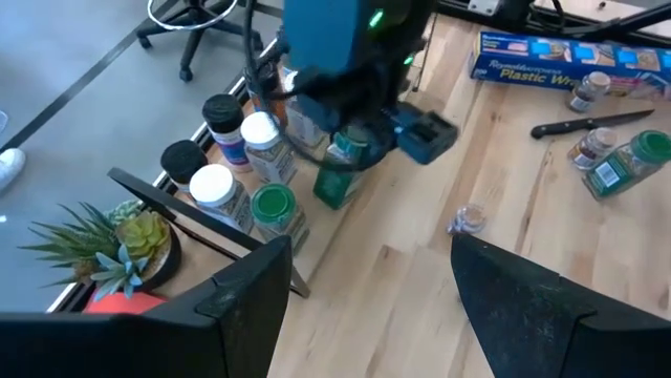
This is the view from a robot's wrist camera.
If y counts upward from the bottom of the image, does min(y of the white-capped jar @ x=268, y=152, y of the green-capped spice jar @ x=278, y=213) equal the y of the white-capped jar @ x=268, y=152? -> no
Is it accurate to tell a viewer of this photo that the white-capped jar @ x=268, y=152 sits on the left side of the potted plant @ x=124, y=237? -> no
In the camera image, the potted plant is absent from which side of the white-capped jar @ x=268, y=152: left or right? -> right
